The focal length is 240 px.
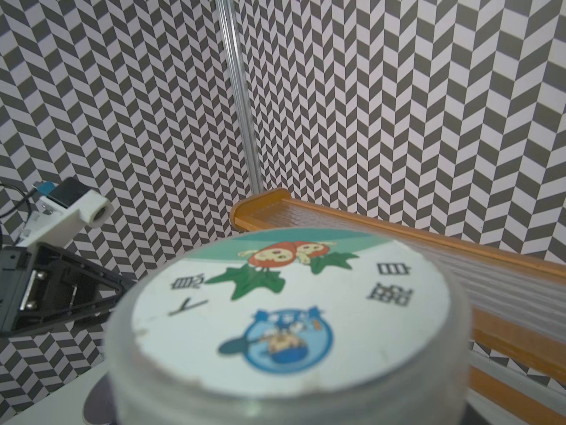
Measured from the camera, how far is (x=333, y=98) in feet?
1.63

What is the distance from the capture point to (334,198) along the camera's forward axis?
577 millimetres

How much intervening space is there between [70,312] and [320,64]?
53.0cm

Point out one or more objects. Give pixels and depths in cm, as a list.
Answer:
- lid (292, 313): 6.3 cm

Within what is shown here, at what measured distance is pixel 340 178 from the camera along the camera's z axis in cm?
54.5

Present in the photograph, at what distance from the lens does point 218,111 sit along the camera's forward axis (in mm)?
657

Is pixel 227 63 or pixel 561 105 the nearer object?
pixel 561 105

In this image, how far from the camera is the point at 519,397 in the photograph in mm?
213

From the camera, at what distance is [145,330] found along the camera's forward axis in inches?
2.41

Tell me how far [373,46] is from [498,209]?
313 millimetres

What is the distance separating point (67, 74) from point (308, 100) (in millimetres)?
463

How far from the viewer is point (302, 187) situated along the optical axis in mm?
642

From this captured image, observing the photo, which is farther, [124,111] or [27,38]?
[124,111]

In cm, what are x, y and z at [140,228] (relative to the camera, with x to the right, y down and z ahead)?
(-34.7, 3.9, 57.4)

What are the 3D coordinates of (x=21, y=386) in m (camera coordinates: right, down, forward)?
(-0.523, 0.322, 0.455)

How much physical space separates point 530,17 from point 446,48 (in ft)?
0.27

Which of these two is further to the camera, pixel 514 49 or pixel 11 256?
pixel 514 49

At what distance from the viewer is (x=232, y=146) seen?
707 mm
